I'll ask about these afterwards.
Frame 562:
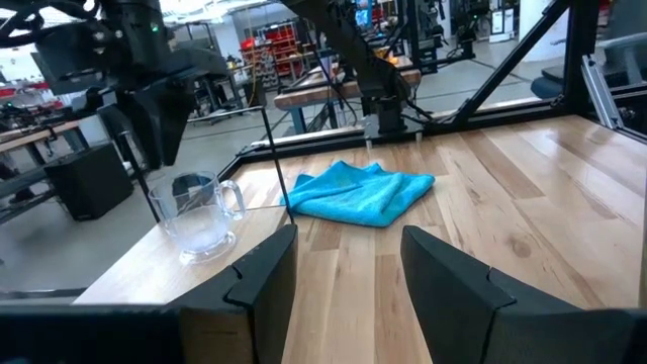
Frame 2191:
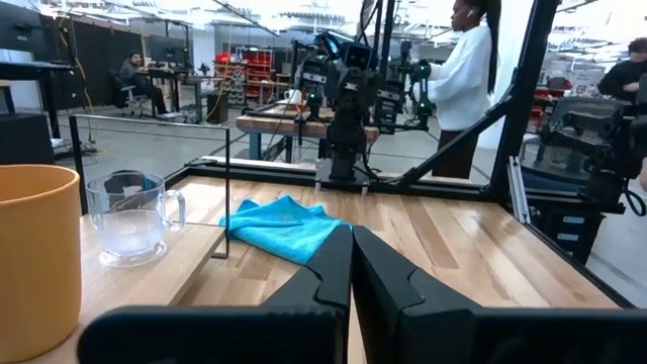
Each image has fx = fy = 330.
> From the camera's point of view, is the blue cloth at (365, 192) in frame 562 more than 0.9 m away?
No
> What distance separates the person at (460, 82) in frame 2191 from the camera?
Approx. 1.88 m
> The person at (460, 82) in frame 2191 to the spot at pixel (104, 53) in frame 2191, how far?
Approx. 4.65 m
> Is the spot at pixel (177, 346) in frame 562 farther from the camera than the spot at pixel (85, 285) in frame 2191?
No
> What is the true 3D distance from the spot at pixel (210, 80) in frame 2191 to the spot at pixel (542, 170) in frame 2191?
Approx. 4.21 m
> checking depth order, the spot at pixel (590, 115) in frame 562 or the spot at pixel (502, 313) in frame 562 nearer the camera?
The spot at pixel (502, 313) in frame 562
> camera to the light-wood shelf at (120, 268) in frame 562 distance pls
Approx. 0.39 m
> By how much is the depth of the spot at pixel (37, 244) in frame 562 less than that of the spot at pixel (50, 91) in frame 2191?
0.66 m
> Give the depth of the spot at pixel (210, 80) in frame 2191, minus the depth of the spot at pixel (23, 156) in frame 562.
1.26 m
